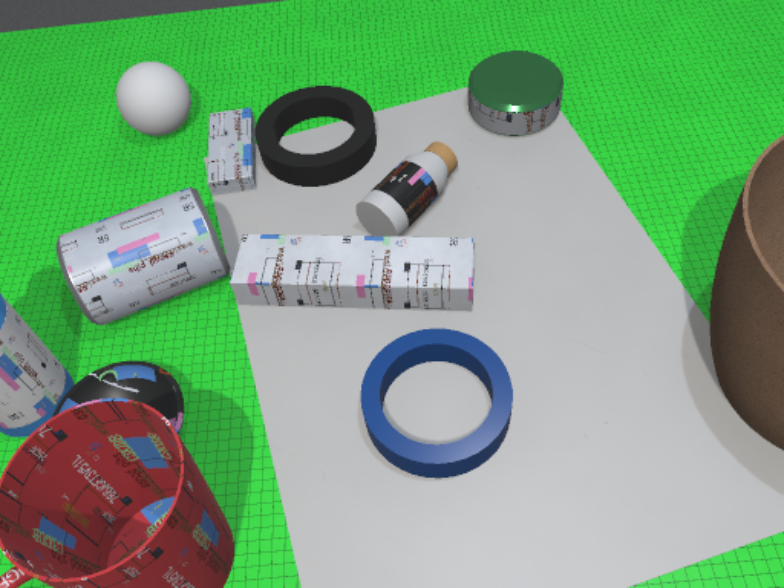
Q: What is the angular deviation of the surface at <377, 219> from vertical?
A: 1°
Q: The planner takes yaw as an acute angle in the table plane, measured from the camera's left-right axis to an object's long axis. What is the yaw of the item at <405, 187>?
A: 52°
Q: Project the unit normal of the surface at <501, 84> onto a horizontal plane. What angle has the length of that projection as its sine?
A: 0°
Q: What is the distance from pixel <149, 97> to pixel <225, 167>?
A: 10 centimeters
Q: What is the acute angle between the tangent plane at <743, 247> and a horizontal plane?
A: 89°
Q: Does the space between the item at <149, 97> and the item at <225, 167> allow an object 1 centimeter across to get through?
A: yes
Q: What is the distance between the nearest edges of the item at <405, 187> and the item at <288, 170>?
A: 4 centimeters
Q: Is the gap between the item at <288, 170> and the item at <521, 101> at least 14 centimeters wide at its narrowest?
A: no
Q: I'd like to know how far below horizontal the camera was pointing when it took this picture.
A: 54°
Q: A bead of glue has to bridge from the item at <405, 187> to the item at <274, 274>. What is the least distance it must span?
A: 1 centimeter
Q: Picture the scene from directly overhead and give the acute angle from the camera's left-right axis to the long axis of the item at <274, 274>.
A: 5°
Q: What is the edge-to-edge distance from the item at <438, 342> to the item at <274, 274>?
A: 3 centimeters
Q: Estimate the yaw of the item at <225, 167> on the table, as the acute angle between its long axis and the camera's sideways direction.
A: 83°
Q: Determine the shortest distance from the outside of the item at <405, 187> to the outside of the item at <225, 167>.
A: 11 centimeters
